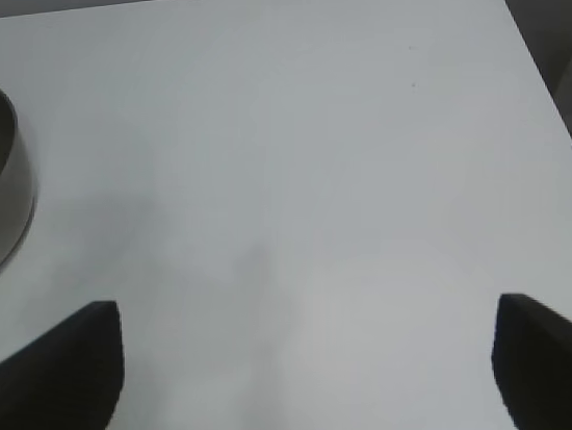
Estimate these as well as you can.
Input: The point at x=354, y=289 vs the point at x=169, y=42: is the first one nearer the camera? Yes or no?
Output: yes
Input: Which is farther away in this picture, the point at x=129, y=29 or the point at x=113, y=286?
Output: point at x=129, y=29
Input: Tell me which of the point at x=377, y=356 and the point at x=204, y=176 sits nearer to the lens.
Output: point at x=377, y=356
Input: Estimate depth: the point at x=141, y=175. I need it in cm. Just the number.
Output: 45.8
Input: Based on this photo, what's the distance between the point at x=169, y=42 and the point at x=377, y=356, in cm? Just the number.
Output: 39.6
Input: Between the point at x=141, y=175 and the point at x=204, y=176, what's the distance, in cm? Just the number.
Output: 5.4
